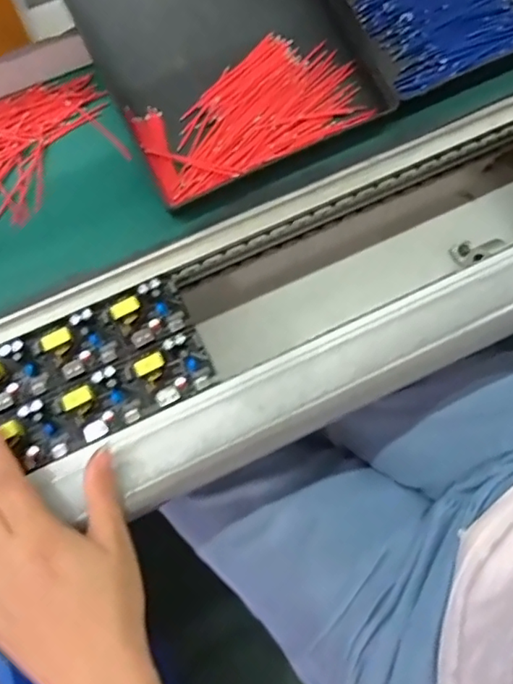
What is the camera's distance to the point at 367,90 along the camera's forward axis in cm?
41.1

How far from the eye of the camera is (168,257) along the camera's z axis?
39.2cm

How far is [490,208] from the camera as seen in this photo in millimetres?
518

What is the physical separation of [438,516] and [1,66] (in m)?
0.527

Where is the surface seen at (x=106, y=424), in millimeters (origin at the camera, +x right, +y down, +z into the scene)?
(-102, 54, 363)

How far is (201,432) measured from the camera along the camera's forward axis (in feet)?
1.162

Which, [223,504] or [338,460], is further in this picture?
[338,460]

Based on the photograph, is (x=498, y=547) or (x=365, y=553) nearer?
(x=498, y=547)

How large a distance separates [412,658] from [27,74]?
0.555 metres

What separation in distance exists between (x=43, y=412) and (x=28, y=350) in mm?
46

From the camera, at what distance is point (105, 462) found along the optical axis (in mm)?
324

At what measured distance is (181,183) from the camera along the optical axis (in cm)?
39.2

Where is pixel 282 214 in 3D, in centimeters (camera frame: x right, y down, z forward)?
(2.0, -9.9, 40.7)

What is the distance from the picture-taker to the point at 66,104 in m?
0.425

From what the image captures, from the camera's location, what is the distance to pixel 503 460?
47.4cm

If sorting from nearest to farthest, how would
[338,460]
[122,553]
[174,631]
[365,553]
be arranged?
[122,553], [365,553], [338,460], [174,631]

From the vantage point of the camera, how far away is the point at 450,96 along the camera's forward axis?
0.425 m

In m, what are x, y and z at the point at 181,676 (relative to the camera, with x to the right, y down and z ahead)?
(-0.137, 0.598, 1.016)

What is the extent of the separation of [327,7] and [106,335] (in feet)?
1.014

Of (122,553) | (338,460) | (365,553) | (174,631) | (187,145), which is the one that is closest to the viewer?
(122,553)

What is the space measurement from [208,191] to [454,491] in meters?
0.332

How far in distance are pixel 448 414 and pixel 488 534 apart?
0.110 metres

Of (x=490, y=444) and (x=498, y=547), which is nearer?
(x=498, y=547)
